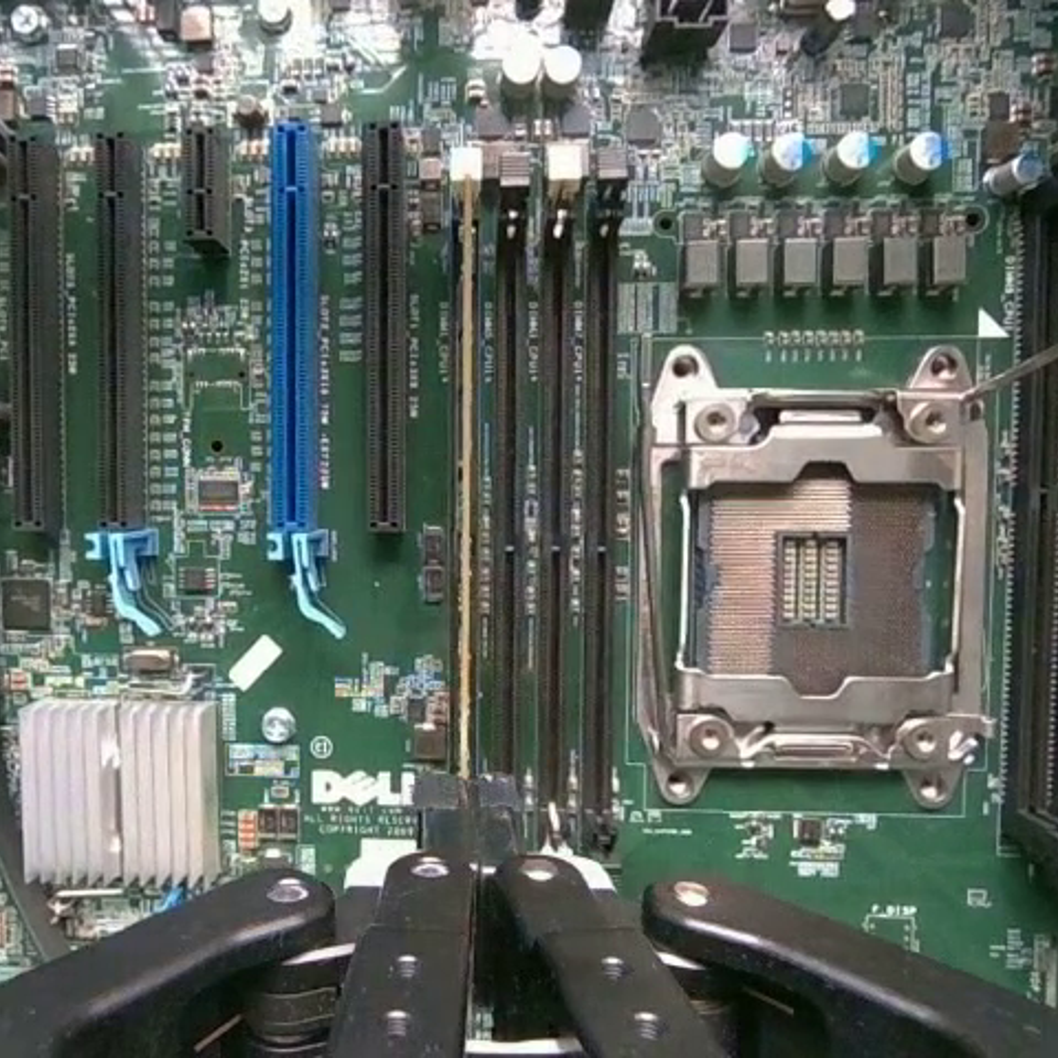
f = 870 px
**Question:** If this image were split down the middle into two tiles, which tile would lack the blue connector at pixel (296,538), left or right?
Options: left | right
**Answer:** right

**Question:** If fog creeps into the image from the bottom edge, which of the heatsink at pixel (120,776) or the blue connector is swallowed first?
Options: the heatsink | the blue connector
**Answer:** the heatsink

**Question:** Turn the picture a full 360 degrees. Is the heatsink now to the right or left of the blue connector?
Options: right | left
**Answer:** left

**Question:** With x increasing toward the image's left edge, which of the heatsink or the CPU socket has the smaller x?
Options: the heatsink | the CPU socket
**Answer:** the CPU socket

